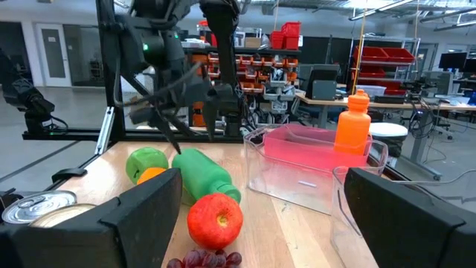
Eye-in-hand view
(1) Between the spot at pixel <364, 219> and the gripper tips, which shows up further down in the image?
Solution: In the image, the spot at pixel <364, 219> appears further down.
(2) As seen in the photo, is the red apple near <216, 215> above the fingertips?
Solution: No.
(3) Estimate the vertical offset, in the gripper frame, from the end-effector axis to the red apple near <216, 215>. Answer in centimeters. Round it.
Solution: Shift 15cm down.
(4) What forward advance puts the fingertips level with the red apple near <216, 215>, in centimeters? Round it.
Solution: About 15cm along the axis.
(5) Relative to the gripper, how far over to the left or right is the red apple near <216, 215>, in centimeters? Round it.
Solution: That's 4cm left.
